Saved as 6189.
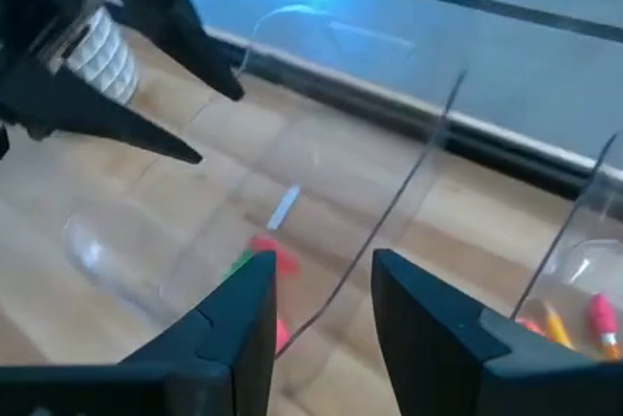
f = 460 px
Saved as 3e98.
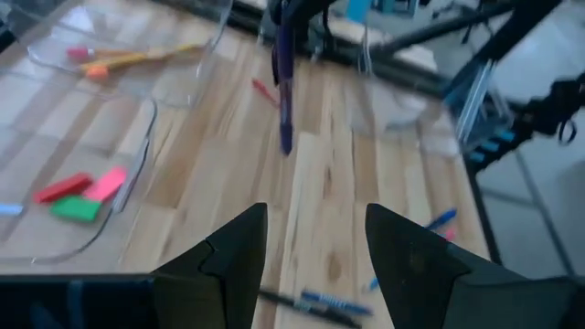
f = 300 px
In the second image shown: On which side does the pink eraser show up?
left
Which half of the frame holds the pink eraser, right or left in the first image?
right
